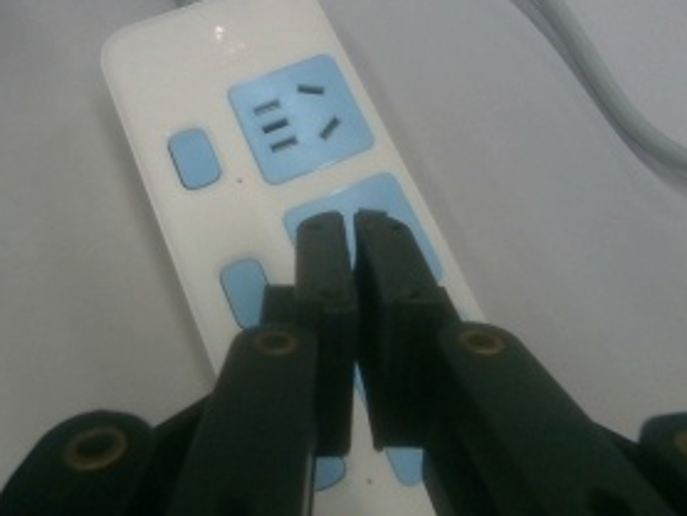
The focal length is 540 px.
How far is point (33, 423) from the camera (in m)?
0.156
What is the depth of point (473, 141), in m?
0.188
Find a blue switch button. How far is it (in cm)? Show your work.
Position in the image: (193, 156)
Edges: (175, 166), (214, 150)
Size in the image = sqrt((214 - 175)**2 + (166 - 150)**2) = 42 px
Physical size ~ 1.2 cm
Depth = focal length * physical size / size in the image = 540 * 1.2 / 42 = 15.4 cm
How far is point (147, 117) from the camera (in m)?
0.155
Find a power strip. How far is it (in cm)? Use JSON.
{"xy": [263, 149], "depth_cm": 15.2}
